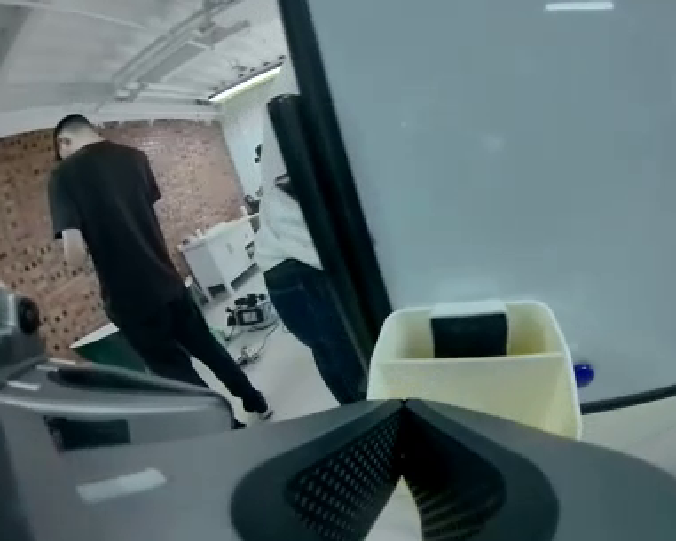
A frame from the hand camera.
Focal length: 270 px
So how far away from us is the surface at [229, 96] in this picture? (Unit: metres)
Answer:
3.30
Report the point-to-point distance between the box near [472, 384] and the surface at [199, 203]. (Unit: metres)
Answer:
3.81
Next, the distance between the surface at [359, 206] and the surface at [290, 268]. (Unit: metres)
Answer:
0.44
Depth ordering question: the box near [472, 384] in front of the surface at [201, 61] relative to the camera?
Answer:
yes
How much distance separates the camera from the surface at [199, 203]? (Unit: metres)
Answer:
3.34
